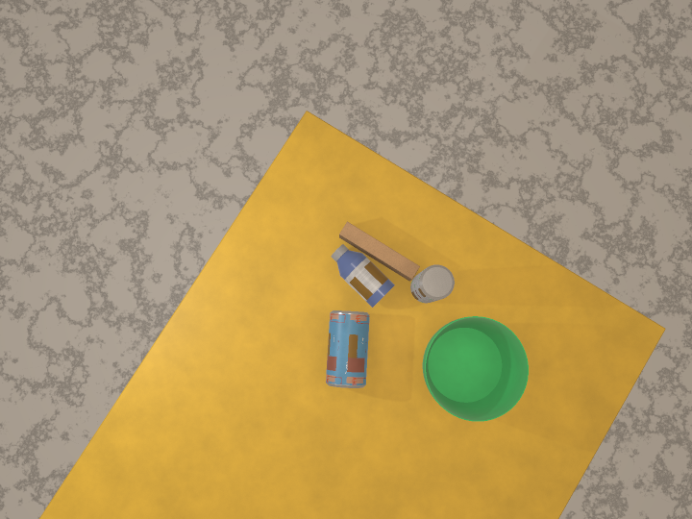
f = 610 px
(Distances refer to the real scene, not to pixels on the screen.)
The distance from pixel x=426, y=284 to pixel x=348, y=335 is 15.6 centimeters.
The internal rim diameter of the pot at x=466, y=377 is 15.6 centimeters.
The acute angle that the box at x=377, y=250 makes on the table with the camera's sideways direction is 32°.
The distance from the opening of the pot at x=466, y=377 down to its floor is 9.2 centimeters.
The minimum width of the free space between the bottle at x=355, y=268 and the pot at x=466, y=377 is 10.0 centimeters.
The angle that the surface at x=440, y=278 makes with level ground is 0°.
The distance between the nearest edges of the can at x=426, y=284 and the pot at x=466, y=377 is 3.9 centimeters.
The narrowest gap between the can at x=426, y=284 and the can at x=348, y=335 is 8.2 centimeters.
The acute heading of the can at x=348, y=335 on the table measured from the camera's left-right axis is 87°.
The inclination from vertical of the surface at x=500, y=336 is 13°.
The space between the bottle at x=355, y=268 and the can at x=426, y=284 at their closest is 2.9 centimeters.
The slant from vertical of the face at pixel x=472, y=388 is 90°.
